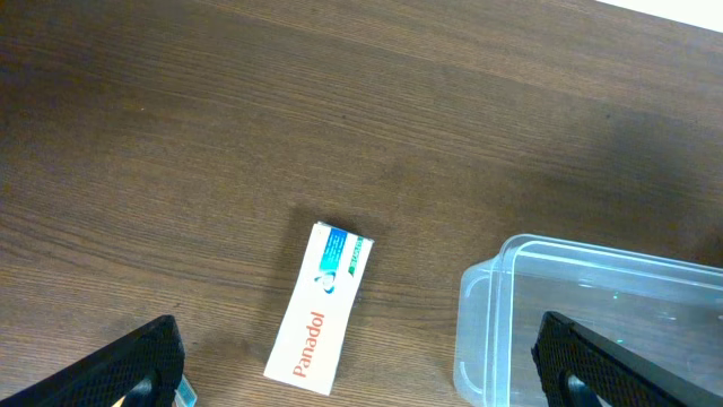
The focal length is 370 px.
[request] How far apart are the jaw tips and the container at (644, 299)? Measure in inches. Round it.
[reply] Around 15 inches, I'd say.
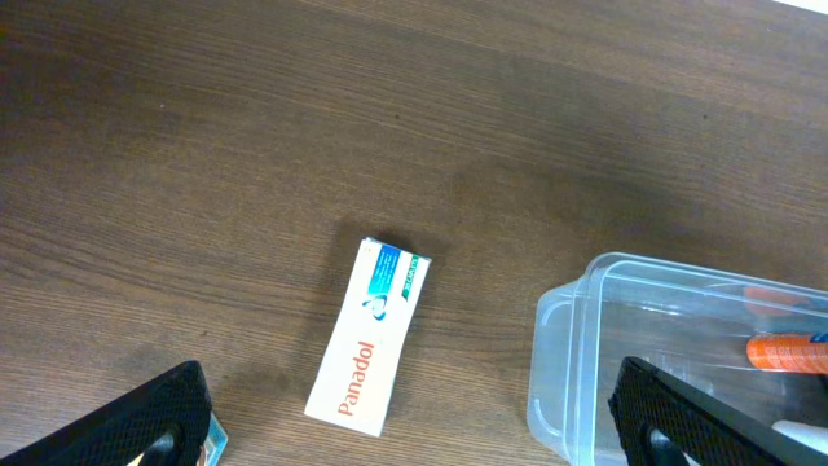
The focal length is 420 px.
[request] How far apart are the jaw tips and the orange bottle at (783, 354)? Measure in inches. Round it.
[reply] Around 14 inches, I'd say.
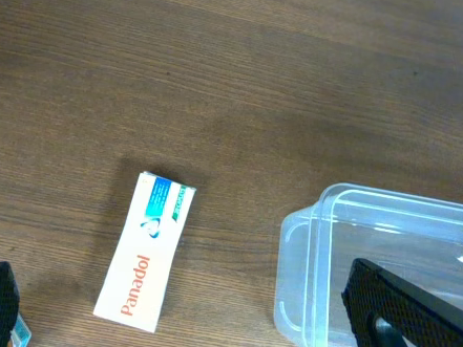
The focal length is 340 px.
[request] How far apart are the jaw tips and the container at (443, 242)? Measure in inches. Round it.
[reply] Around 15 inches, I'd say.
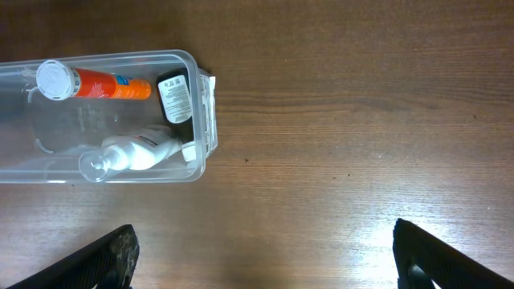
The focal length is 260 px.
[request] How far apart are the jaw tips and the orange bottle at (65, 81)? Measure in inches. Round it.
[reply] Around 9 inches, I'd say.
